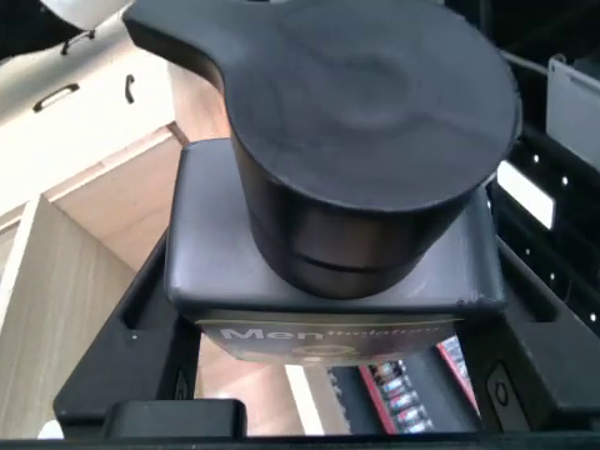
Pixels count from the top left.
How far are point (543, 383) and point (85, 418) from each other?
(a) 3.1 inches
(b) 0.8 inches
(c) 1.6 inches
a
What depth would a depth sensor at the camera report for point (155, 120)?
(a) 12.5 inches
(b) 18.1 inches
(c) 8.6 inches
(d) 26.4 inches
d
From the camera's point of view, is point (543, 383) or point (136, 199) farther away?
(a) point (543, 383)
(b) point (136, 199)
b
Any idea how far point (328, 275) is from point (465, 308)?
1.2 inches.
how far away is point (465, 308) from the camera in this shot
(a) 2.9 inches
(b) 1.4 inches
a
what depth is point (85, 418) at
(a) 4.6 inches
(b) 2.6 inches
b
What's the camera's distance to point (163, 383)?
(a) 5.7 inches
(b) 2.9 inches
b
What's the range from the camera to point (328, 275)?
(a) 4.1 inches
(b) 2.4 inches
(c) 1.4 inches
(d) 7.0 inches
b
